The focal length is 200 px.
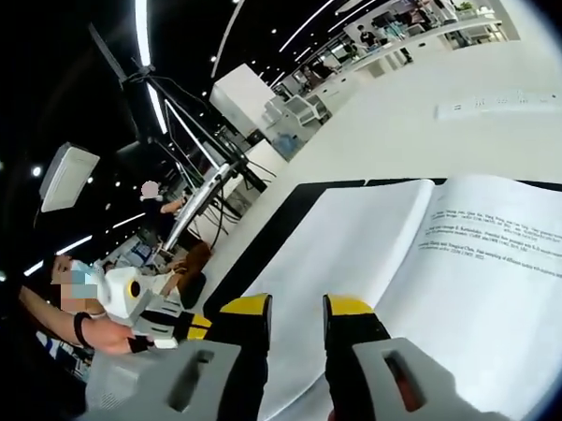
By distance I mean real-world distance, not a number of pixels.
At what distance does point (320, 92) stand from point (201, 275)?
2.887 metres

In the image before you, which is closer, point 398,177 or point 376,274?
point 376,274

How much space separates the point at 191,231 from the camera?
5.850 ft

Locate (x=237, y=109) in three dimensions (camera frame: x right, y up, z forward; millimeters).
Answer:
(-995, 2207, 3889)

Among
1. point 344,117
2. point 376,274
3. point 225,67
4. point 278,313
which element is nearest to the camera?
point 376,274

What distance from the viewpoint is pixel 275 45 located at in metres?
3.794

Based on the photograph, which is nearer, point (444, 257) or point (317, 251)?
point (444, 257)

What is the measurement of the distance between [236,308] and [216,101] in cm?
502.7

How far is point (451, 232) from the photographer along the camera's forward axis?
99 mm

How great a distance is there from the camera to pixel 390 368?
0.045 m

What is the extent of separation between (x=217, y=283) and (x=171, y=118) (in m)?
0.450

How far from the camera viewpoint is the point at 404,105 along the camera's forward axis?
1.025 ft

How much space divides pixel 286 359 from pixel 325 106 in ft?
9.874

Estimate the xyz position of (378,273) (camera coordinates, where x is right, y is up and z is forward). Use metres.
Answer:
(0.073, -0.048, 0.132)

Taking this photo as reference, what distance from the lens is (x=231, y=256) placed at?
0.401m

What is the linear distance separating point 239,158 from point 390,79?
2.058 ft

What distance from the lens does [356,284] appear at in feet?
0.462

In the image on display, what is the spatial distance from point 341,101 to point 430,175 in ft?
8.584

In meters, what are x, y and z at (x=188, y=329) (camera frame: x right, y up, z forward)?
(-0.127, -0.159, 0.210)

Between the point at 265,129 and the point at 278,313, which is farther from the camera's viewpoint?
the point at 265,129

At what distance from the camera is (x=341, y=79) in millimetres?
2018

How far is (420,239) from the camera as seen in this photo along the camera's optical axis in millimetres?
120

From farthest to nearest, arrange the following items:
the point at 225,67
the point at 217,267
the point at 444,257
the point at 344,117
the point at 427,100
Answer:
the point at 225,67, the point at 344,117, the point at 217,267, the point at 427,100, the point at 444,257
